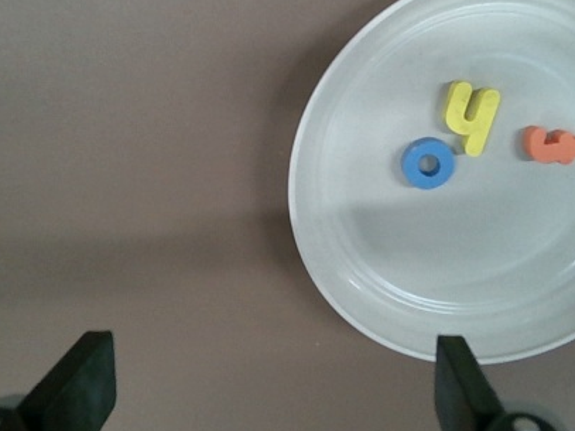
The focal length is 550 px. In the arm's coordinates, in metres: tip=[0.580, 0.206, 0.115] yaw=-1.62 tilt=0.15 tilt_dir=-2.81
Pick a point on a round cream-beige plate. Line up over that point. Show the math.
Round cream-beige plate: pixel (300, 177)
Spot straight below the gripper: (278, 205)
Gap right in the picture ~ 0.010 m
Gap up in the picture ~ 0.023 m
Picture right, in the arm's axes = (cos(yaw), sin(yaw)) = (cos(-1.62), sin(-1.62)) = (-0.049, -0.999)
Picture up, in the arm's axes = (-sin(yaw), cos(yaw)) = (0.999, -0.049)
Move = gap right * picture right + gap up * picture up = 0.010 * (-0.049, -0.999) + 0.023 * (0.999, -0.049) = (0.022, -0.011) m
Goal = tip + move = (0.580, 0.206) + (0.022, -0.011) = (0.602, 0.195) m
Distance to move = sqrt(0.022**2 + (-0.011)**2) = 0.025 m
Lined up to begin with (within 0.02 m)? 0.025 >= 0.02, so no
